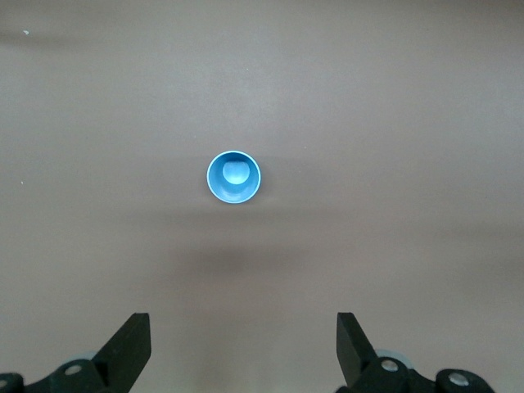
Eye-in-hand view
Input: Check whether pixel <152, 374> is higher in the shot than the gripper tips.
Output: No.
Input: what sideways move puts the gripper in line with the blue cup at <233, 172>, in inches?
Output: Left 1.7 inches.
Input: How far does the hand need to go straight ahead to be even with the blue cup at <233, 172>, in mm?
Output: Around 402 millimetres.
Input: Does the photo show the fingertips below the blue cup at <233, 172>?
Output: Yes.
